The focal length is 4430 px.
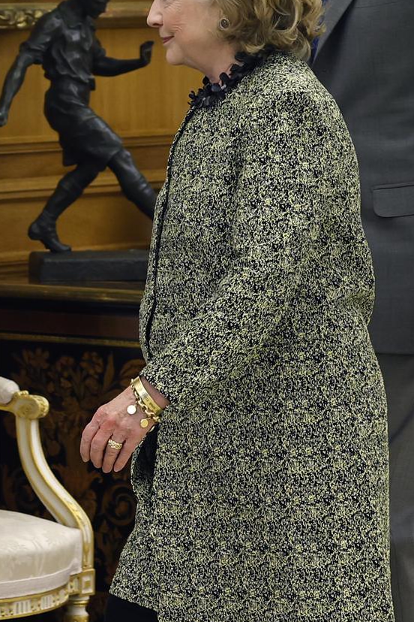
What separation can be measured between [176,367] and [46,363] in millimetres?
4075

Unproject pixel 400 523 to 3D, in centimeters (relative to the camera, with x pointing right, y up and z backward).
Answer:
(33, -36, -750)

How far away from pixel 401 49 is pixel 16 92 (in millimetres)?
3390

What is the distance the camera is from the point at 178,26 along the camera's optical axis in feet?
21.6

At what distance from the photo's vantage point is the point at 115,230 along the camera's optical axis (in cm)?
1193

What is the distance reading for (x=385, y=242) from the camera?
7.42 meters

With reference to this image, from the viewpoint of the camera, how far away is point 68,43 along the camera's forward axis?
34.7 feet

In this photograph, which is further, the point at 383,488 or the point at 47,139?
the point at 47,139

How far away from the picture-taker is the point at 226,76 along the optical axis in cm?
658

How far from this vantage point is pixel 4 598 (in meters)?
9.13

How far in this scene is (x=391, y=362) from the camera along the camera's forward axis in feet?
24.5

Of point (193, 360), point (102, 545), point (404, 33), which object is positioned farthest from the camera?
point (102, 545)

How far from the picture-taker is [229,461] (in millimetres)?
6544

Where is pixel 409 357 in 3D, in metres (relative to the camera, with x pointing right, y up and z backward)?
(0.34, -0.08, -7.46)

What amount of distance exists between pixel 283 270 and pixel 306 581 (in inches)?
19.3

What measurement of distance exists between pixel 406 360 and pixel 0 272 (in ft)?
12.2

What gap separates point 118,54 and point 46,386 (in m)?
1.75

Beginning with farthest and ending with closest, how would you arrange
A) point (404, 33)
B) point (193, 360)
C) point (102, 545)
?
1. point (102, 545)
2. point (404, 33)
3. point (193, 360)

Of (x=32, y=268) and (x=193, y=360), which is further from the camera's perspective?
(x=32, y=268)

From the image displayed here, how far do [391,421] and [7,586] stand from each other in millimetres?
1850

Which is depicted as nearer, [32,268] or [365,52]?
[365,52]

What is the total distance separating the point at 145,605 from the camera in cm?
658

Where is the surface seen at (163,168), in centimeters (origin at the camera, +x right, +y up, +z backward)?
(-12, 39, -1216)
